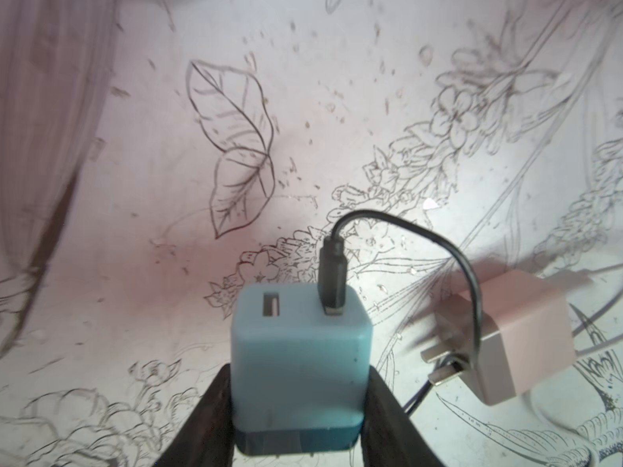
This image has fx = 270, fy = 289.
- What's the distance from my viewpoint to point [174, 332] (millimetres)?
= 124
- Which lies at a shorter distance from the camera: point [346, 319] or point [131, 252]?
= point [346, 319]
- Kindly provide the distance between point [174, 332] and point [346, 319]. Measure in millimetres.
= 92
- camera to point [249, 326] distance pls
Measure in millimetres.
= 70
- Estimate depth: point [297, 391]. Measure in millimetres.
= 75
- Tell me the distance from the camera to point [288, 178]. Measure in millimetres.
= 114
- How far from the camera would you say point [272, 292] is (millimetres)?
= 84
